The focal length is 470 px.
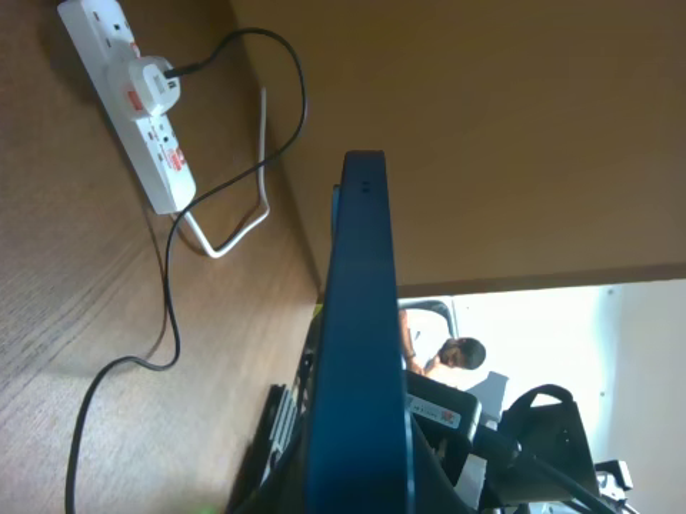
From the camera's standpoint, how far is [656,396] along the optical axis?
319.0cm

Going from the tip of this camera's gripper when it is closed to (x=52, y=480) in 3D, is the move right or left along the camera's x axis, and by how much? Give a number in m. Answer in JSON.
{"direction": "left", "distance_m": 0.214}

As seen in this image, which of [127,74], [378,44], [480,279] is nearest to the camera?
[127,74]

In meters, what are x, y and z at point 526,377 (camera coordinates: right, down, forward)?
(1.346, 0.883, 3.311)

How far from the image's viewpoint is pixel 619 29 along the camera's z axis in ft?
2.197

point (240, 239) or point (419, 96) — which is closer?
point (240, 239)

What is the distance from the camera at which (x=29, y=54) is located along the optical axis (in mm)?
374

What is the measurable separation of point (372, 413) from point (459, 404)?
14.1 cm

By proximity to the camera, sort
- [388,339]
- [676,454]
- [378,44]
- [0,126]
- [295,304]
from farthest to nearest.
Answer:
1. [676,454]
2. [295,304]
3. [378,44]
4. [0,126]
5. [388,339]

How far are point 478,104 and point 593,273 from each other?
0.427 meters

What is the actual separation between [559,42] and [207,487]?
0.782m

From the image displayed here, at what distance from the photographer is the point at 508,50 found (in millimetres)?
710

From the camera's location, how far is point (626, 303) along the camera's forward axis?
2881 mm

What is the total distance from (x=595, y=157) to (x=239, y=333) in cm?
65.8

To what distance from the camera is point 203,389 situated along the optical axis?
1.788ft

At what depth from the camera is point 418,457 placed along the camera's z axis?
0.260ft

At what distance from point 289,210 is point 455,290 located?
385 millimetres

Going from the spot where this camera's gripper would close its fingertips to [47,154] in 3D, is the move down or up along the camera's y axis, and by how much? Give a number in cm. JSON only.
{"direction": "up", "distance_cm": 11.5}

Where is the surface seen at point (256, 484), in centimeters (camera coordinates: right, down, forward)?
(-11.6, 30.9, 63.3)

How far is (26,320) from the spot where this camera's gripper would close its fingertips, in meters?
0.337

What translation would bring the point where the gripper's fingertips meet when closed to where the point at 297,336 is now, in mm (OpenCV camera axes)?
(-86, 112, 764)

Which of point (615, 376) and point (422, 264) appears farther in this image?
point (615, 376)

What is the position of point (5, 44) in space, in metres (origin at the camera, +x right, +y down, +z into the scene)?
(-0.248, -0.156, 0.355)

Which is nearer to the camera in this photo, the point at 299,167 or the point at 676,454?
the point at 299,167

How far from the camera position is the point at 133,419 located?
1.413 feet

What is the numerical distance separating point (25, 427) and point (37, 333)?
65 mm

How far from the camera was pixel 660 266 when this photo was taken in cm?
87.8
